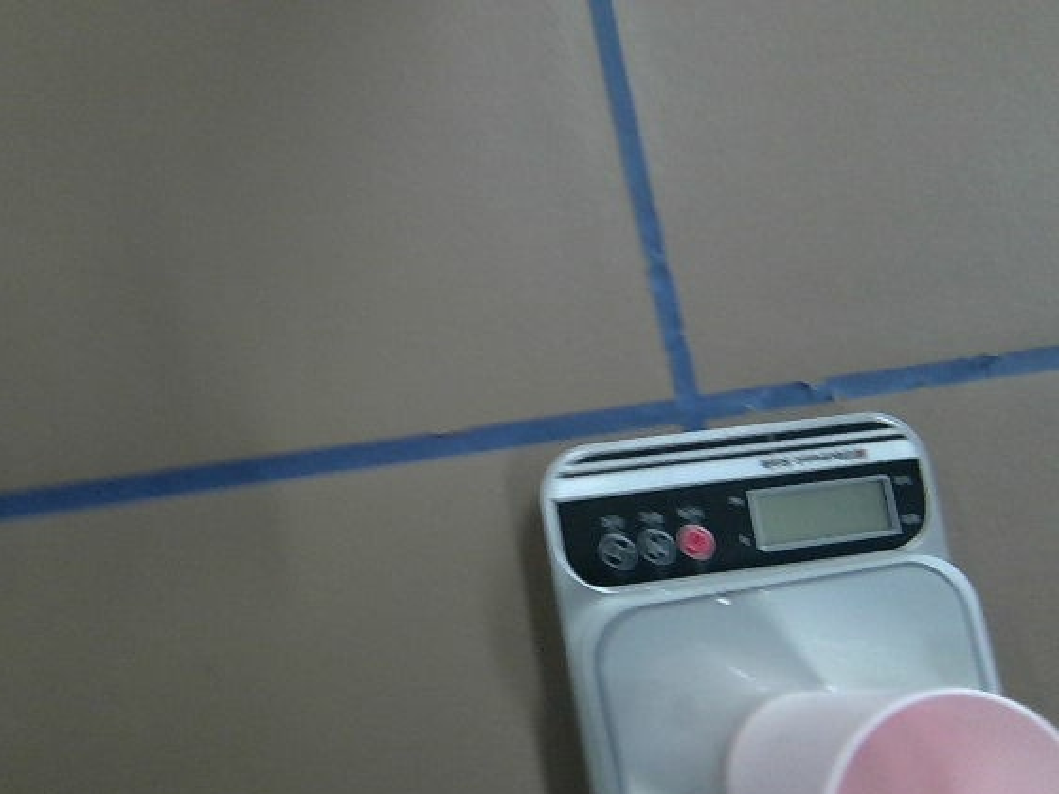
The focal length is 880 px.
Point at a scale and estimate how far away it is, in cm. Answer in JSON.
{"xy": [745, 567], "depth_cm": 32.4}
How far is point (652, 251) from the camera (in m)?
0.355
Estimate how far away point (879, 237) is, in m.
0.365
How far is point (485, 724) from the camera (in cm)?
32.7
